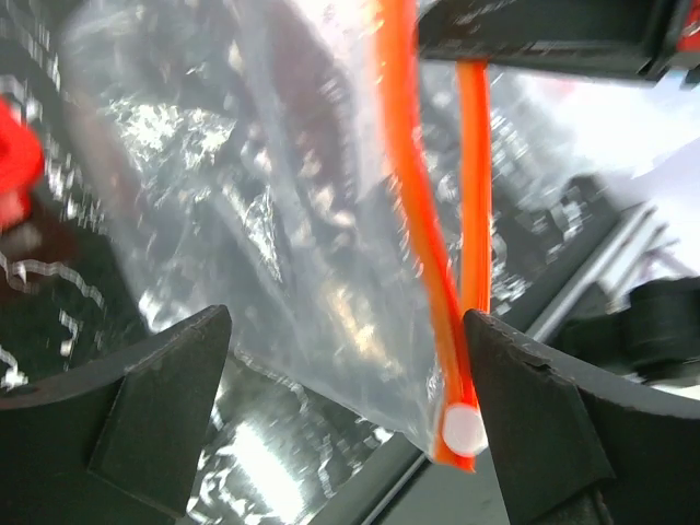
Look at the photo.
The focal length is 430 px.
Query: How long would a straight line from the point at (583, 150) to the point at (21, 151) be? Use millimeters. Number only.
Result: 542
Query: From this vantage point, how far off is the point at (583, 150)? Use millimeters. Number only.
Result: 508
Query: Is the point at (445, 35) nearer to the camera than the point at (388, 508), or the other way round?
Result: point at (445, 35)
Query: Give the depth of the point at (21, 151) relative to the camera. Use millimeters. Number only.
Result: 225
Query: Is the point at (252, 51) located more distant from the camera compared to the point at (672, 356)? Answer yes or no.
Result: yes
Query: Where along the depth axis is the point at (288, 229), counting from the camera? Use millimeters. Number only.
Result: 367
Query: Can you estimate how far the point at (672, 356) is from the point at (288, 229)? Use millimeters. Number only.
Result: 334
